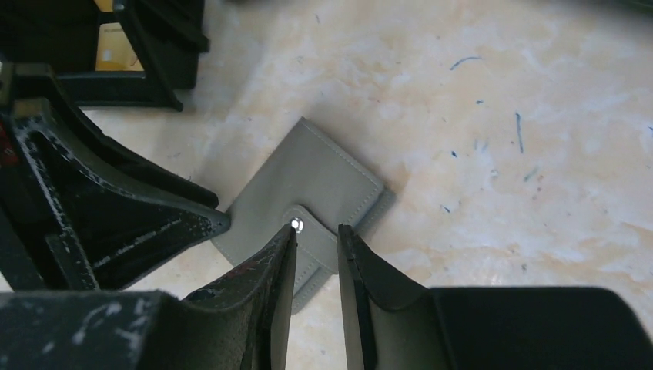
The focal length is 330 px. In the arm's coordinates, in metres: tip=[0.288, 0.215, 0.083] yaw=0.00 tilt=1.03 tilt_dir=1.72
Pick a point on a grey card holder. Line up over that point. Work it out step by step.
Grey card holder: pixel (311, 189)
Going straight down, the gripper lands at: (346, 234)
Error right in the image ≈ -0.021 m
Error up in the image ≈ 0.029 m
Image right, in the arm's axes = (cos(yaw), sin(yaw)) = (cos(0.00), sin(0.00)) = (1.000, 0.000)
Image up, in the arm's axes = (-sin(yaw), cos(yaw)) = (0.000, 1.000)
Move = error right × image right + error up × image up = -0.021 × (1.000, 0.000) + 0.029 × (0.000, 1.000) = (-0.021, 0.029) m
Goal = tip + move = (0.288, 0.215) + (-0.021, 0.029) = (0.267, 0.244) m
Distance to move = √((-0.021)² + 0.029²) = 0.036 m
Lined up before the move (within 0.02 m)? 0.036 ≥ 0.02, so no
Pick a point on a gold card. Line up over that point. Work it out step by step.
Gold card: pixel (116, 58)
Going straight down, the gripper lands at: (346, 234)
Error right in the image ≈ -0.187 m
Error up in the image ≈ 0.142 m
Image right, in the arm's axes = (cos(yaw), sin(yaw)) = (cos(0.00), sin(0.00)) = (1.000, 0.000)
Image up, in the arm's axes = (-sin(yaw), cos(yaw)) = (0.000, 1.000)
Move = error right × image right + error up × image up = -0.187 × (1.000, 0.000) + 0.142 × (0.000, 1.000) = (-0.187, 0.142) m
Goal = tip + move = (0.288, 0.215) + (-0.187, 0.142) = (0.101, 0.357) m
Distance to move = √((-0.187)² + 0.142²) = 0.235 m
Lined up before the move (within 0.02 m)? 0.235 ≥ 0.02, so no
